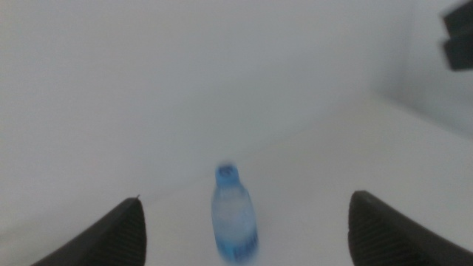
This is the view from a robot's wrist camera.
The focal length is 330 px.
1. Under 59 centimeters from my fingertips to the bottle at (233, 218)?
Yes.
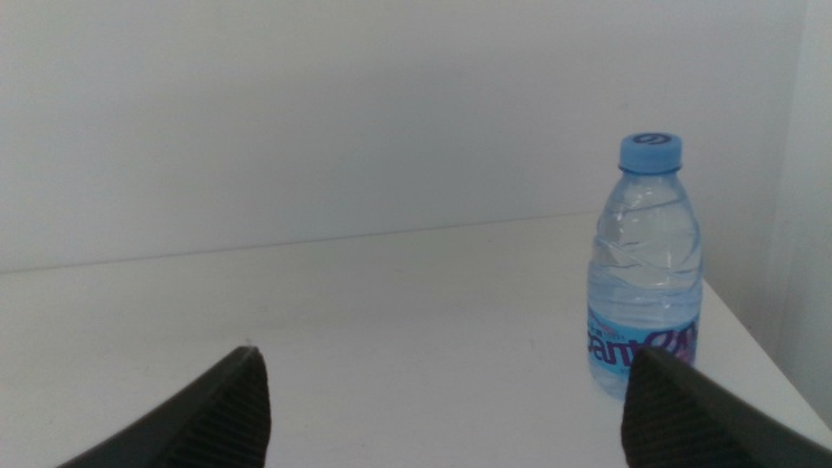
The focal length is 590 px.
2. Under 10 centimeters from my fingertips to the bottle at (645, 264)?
No.
